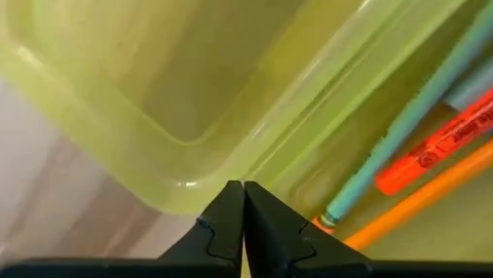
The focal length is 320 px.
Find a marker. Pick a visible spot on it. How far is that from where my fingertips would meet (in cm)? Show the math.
Where the fingertips would meet: at (248, 197), depth ≈ 11.0 cm
Marker: at (451, 134), depth ≈ 12.4 cm
Forward = object depth − fingertip depth = 12.4 − 11.0 = 1.4 cm
Right of the fingertips ≈ 8.2 cm
Down from the fingertips ≈ -2.2 cm
Straight-line distance = √(forward² + right² + down²) = √(1.4² + 8.2² + (-2.2)²) = 8.6 cm
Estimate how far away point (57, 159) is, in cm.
17.4
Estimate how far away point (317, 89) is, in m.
0.136
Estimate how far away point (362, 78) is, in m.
0.132
